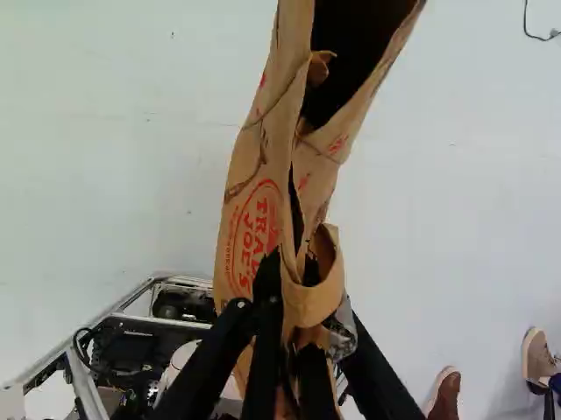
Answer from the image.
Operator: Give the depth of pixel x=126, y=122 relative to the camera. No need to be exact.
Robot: ~68 cm
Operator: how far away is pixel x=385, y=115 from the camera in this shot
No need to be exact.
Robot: ~80 cm
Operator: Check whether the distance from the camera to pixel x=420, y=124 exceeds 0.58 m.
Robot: Yes
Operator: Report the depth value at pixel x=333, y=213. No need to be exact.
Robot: ~81 cm
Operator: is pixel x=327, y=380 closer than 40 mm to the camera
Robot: No
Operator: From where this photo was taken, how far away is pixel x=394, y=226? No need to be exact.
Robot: ~86 cm
